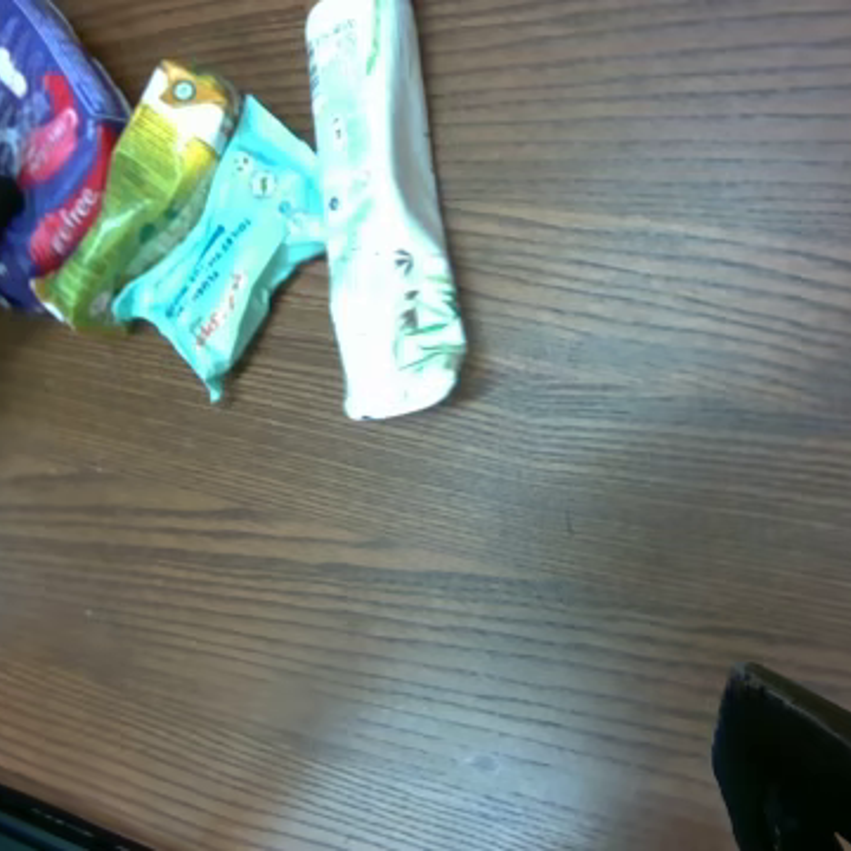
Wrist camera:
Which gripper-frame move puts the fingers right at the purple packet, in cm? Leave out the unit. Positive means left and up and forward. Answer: [+16.5, +6.1, +33.2]
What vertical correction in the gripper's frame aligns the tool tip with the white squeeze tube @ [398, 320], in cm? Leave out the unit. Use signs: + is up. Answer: -2.3
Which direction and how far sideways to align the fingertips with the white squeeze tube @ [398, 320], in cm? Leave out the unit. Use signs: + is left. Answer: -2.2
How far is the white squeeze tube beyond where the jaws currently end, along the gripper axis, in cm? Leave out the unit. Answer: 23.8
